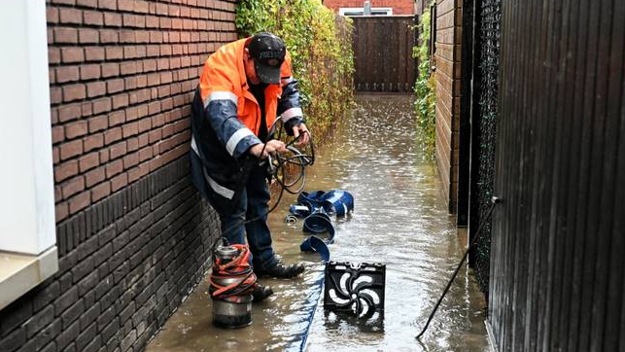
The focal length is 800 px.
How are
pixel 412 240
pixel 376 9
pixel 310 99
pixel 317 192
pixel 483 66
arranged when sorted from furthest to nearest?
pixel 376 9, pixel 310 99, pixel 317 192, pixel 412 240, pixel 483 66

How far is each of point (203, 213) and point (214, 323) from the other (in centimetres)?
136

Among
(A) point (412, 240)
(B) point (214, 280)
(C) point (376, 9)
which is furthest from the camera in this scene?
(C) point (376, 9)

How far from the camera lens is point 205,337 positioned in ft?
16.7

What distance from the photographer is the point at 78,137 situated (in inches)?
154

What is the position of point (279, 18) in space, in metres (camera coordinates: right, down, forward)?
(-0.39, -1.84, 9.30)

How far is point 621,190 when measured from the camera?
2.38 m

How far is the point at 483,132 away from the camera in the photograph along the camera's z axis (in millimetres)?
6237

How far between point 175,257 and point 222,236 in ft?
1.18

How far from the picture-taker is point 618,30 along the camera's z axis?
243 cm

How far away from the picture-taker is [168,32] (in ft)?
17.6

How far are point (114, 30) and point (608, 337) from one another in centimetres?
304

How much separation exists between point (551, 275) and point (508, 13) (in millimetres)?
1928

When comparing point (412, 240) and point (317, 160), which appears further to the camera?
point (317, 160)

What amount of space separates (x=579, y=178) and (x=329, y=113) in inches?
458

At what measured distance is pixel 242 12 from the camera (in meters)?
7.40

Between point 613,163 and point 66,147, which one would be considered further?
point 66,147

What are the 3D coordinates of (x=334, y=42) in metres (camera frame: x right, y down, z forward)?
(0.44, -2.62, 15.60)

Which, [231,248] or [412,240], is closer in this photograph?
[231,248]

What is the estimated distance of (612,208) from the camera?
2.46 metres

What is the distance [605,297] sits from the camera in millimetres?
2503

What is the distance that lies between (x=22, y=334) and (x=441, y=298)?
8.85ft

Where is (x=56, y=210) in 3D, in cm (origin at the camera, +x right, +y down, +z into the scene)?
(-119, 16, 367)
